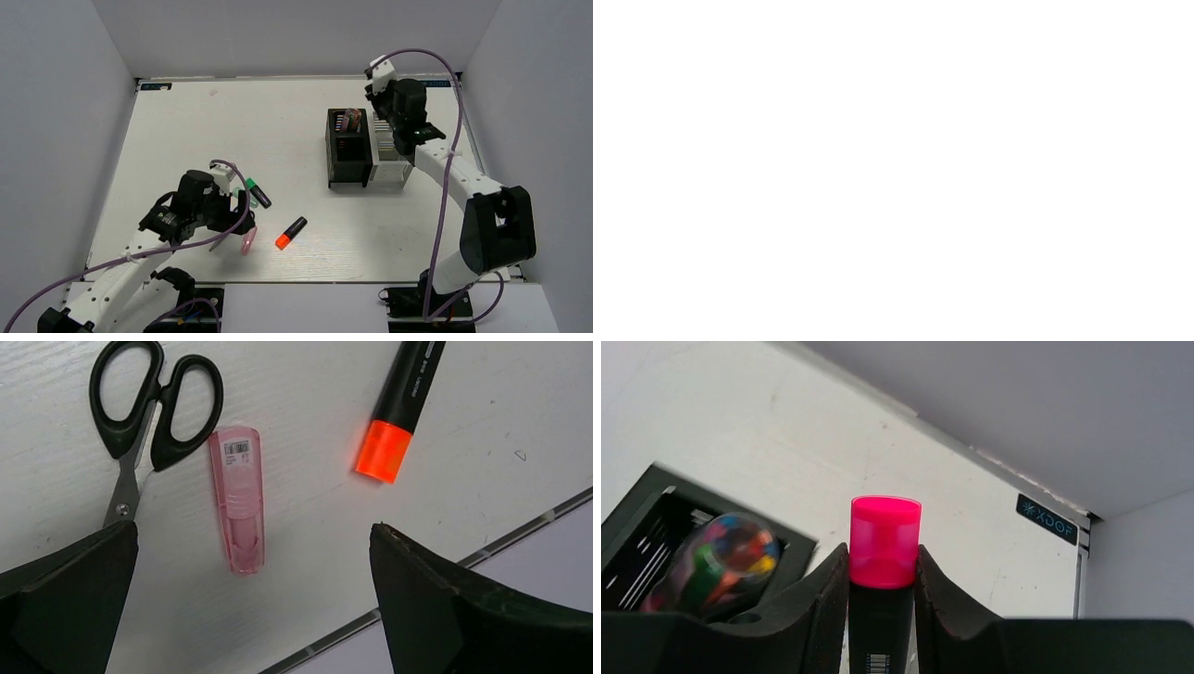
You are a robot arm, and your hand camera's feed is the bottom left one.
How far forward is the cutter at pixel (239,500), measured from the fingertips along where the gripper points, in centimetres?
5.4 cm
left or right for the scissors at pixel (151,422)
left
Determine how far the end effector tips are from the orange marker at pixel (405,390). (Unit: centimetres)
14.6 cm
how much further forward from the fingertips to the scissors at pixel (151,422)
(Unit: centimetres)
7.5 cm
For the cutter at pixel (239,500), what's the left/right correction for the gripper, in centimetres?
left: 0.9 cm
